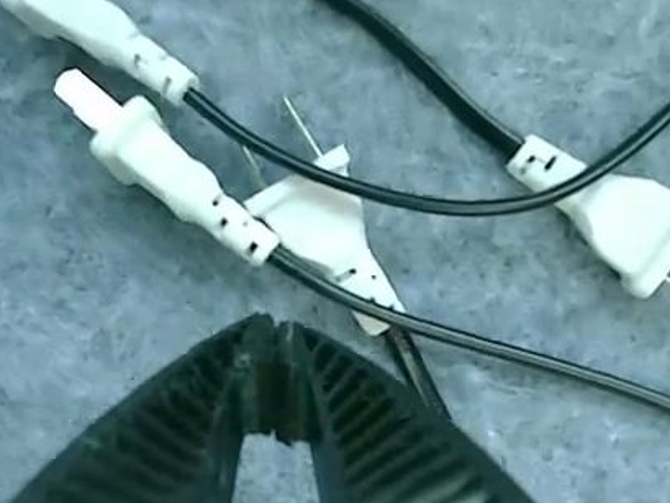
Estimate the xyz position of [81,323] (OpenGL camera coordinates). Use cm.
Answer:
(-5.6, -1.6, -16.4)

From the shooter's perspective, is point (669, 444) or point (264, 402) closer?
point (264, 402)

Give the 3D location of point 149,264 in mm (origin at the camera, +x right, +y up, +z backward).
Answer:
(-40, -3, -162)

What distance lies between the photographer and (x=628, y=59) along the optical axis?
0.155 meters

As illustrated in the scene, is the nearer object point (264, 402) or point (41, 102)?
point (264, 402)

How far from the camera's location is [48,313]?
6.45 inches

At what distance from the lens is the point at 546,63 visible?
6.12 inches

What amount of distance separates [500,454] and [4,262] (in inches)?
4.57

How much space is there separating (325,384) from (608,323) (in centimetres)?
7.9

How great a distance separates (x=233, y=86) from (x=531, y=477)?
0.107m

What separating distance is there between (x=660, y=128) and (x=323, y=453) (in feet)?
0.324

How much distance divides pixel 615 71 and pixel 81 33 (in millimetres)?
109

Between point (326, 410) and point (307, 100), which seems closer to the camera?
point (326, 410)

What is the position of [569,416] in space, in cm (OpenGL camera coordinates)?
(5.1, -3.6, -16.4)

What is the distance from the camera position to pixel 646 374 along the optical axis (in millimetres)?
162

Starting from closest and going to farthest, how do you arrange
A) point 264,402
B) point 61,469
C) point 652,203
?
point 61,469 → point 264,402 → point 652,203

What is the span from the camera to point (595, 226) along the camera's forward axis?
0.150m

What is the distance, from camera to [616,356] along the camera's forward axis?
0.162 meters

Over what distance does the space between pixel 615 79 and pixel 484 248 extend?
45 mm

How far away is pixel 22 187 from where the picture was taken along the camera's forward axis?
0.528 feet

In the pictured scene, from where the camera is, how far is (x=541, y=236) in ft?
0.523

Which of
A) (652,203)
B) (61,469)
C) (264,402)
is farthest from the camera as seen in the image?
(652,203)

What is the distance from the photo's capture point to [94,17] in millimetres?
139
